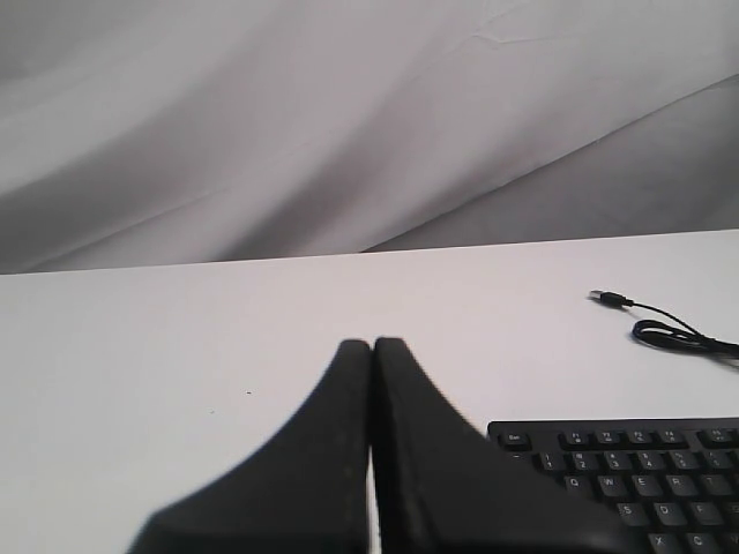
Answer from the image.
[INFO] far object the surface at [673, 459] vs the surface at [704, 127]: the surface at [704, 127]
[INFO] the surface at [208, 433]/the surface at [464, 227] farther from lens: the surface at [464, 227]
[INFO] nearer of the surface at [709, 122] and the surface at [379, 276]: the surface at [379, 276]
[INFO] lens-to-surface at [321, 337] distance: 48.6 centimeters
